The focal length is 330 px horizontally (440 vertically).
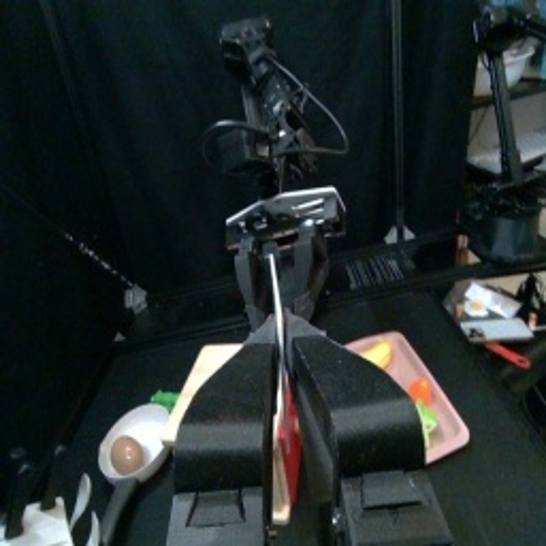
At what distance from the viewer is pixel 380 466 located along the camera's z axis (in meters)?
0.071

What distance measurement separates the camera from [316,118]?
839 mm

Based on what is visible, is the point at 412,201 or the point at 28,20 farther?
the point at 412,201

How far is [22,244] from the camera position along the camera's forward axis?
1.938 feet

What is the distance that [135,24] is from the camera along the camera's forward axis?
781 millimetres

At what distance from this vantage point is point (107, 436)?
56.8cm

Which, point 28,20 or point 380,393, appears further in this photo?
point 28,20

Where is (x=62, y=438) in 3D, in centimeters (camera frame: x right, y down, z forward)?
(-37.9, 22.6, 61.0)

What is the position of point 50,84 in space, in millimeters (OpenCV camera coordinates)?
(-472, -312, 713)

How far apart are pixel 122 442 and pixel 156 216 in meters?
0.505

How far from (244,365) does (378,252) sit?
2.930 ft

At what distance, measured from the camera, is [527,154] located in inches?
39.60

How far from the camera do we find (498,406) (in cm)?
49.6

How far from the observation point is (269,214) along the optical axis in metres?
0.437

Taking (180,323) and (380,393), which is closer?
(380,393)

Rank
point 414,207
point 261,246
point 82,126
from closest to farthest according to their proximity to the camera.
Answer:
point 261,246
point 82,126
point 414,207

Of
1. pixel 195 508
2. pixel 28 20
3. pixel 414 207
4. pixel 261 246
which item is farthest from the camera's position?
pixel 414 207

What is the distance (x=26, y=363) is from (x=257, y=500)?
0.657m

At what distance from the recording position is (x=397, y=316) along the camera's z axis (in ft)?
2.312

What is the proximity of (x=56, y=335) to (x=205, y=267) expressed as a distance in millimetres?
411

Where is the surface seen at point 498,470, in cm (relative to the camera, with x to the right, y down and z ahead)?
(30.0, 18.9, 42.7)

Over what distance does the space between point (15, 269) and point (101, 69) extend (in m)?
0.440

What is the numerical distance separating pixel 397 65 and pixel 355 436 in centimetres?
89.1
